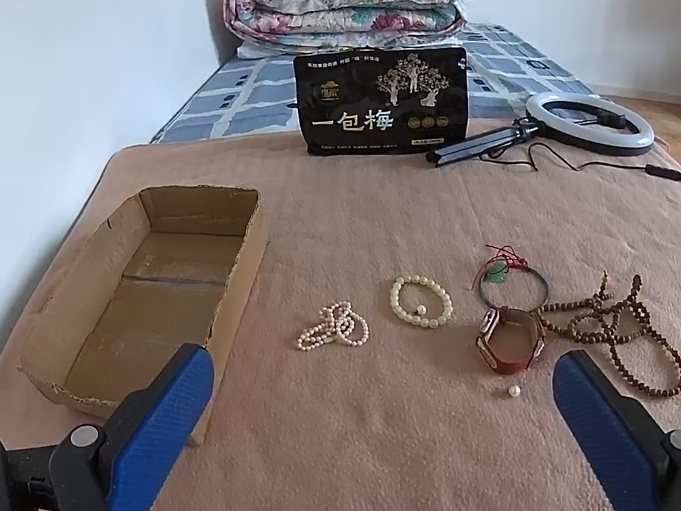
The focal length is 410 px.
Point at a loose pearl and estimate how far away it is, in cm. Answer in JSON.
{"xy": [515, 391], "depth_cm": 29.2}
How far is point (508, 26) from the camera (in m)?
1.553
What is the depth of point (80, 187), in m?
0.512
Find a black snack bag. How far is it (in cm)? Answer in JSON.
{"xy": [382, 102], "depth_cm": 55.0}
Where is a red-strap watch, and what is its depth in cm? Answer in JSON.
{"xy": [507, 338], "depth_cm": 33.5}
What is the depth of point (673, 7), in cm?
143.7
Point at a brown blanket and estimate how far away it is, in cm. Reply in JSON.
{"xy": [377, 480], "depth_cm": 24.6}
